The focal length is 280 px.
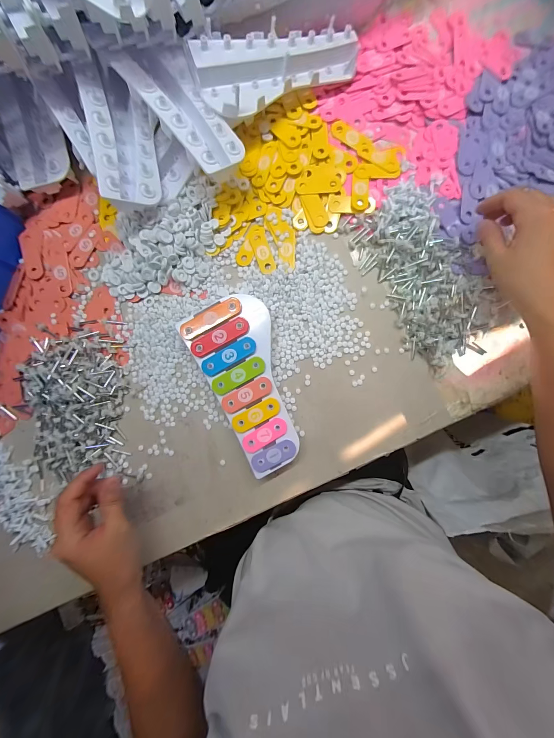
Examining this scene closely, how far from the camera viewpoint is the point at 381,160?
0.396 meters

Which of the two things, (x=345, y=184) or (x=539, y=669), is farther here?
(x=345, y=184)

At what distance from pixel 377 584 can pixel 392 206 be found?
1.444ft

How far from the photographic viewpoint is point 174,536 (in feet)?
1.262

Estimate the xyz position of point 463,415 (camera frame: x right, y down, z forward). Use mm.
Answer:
(252, 63, 384)

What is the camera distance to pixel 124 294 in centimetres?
39.7

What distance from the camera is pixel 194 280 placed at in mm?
397

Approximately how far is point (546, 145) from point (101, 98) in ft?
1.925

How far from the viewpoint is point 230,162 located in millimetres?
339

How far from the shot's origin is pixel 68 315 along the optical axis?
0.398 m

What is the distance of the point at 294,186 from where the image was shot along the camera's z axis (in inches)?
15.60

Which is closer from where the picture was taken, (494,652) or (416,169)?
(494,652)

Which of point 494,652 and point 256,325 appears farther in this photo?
point 256,325

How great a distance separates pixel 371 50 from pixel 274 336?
0.434 meters

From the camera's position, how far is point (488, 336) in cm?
39.1

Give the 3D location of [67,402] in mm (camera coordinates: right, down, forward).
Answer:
(-277, 44, 374)

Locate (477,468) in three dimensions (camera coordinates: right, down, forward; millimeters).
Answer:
(416, 206, 586)

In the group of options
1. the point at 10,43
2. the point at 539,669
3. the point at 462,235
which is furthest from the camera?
the point at 462,235

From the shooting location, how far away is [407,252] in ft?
1.255

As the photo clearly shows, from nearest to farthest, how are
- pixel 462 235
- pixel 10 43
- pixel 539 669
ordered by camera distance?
pixel 539 669
pixel 10 43
pixel 462 235

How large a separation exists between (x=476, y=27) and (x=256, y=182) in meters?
0.390

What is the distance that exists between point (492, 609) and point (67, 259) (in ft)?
2.006

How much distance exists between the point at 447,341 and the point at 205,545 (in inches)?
18.66
